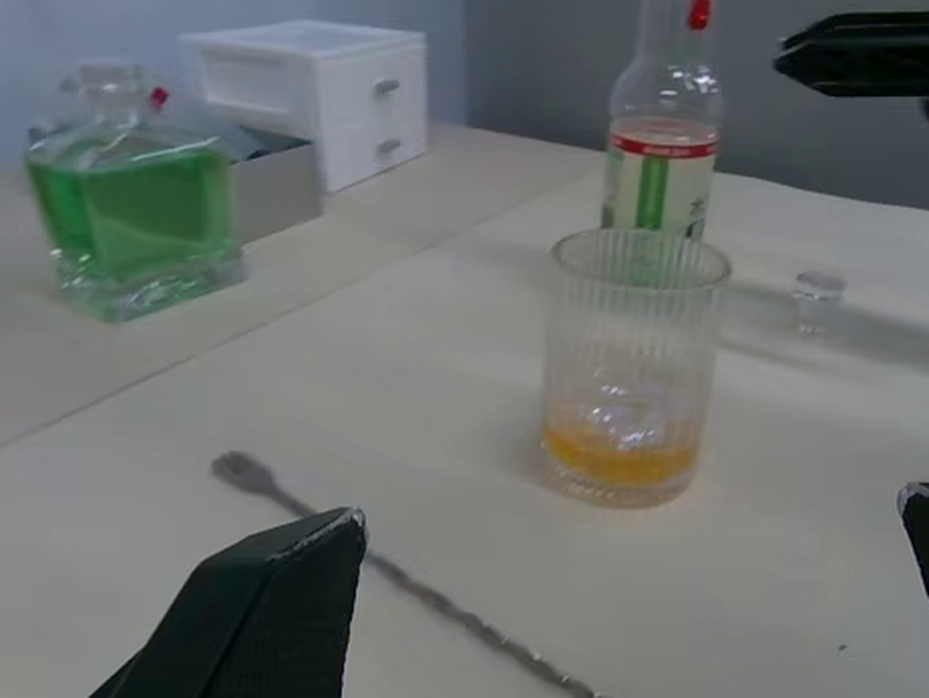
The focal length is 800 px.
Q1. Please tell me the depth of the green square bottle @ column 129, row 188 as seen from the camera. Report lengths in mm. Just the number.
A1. 417

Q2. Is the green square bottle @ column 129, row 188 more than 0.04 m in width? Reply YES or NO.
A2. YES

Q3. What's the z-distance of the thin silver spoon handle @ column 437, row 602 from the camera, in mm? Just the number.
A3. 277

